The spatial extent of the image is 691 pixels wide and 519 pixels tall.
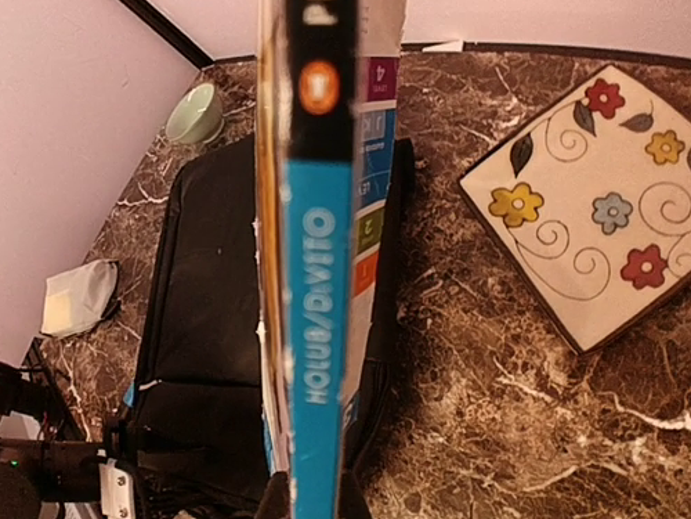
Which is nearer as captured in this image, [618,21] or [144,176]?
[618,21]

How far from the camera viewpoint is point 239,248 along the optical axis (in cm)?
48.2

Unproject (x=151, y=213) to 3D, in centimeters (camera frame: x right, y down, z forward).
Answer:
(-33.8, -7.9, 77.7)

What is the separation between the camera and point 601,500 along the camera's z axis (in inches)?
10.71

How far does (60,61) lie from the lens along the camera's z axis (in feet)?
2.50

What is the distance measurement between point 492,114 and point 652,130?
0.567ft

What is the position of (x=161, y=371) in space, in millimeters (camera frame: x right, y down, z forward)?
(-203, 125, 488)

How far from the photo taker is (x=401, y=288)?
0.44 metres

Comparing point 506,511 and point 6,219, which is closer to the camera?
point 506,511

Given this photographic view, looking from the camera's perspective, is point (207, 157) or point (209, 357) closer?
point (209, 357)

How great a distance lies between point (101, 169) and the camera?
2.933 ft

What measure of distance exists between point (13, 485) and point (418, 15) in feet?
2.14

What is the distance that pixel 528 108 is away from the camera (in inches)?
17.61

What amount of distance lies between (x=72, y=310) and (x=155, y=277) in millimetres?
284

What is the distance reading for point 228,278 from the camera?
1.568ft

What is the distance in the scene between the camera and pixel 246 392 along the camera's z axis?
16.14 inches

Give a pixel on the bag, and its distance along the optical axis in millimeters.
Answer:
(214, 320), 467 millimeters

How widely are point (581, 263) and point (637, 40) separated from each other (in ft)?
0.87
